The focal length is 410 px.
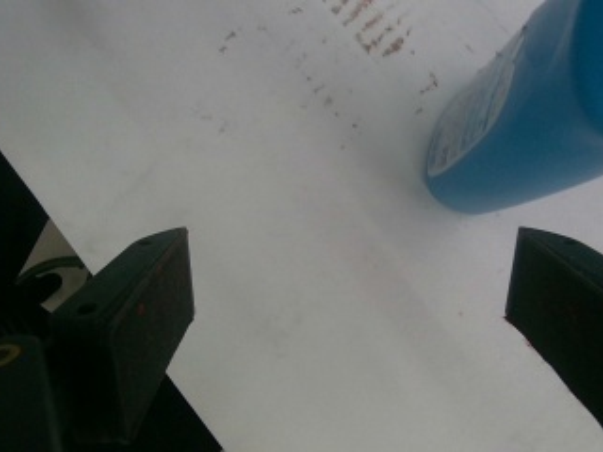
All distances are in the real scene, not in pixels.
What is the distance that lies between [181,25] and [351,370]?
0.248 m

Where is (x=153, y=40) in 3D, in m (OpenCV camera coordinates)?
(-0.098, -0.124, 0.275)

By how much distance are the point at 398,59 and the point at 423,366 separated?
19.0 centimetres

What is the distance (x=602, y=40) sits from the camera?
3.59 inches

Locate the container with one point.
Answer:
(526, 121)

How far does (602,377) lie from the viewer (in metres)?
0.071

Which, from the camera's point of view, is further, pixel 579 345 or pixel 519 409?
pixel 519 409

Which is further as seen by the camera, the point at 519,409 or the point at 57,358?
the point at 519,409

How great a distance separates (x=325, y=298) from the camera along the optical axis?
24.9 centimetres

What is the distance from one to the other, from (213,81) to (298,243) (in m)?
0.119

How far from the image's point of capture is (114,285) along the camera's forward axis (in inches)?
2.95

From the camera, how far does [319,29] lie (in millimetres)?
261

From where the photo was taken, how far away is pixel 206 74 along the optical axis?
26.7 cm

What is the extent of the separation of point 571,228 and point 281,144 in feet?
0.606

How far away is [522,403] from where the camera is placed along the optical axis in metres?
0.238

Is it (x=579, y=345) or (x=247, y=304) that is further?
(x=247, y=304)

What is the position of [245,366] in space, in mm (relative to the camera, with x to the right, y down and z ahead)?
(-34, 86, 252)

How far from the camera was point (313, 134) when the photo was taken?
25.7 centimetres
